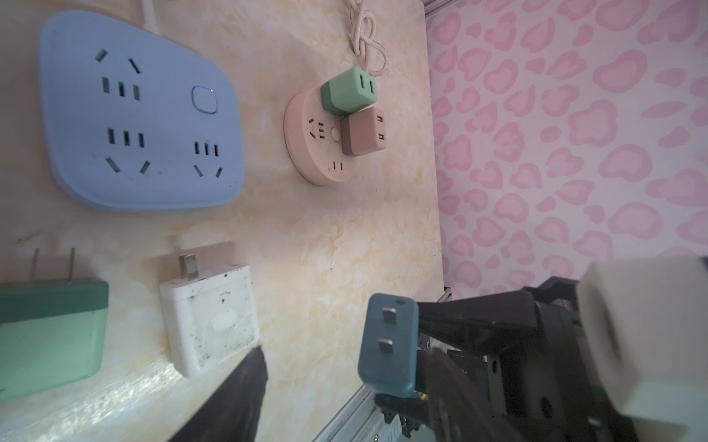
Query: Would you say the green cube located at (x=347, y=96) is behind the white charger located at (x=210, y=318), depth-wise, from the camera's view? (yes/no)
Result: yes
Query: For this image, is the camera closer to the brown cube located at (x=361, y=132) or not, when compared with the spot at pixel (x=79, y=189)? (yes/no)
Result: no
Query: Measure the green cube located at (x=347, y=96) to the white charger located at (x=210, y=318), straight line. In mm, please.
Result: That's roughly 216 mm.
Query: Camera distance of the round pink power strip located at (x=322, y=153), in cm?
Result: The round pink power strip located at (x=322, y=153) sits about 26 cm away.
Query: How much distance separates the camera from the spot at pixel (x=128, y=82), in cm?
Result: 14 cm, roughly.
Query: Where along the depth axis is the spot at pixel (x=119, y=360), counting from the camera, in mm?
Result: That's 151 mm.
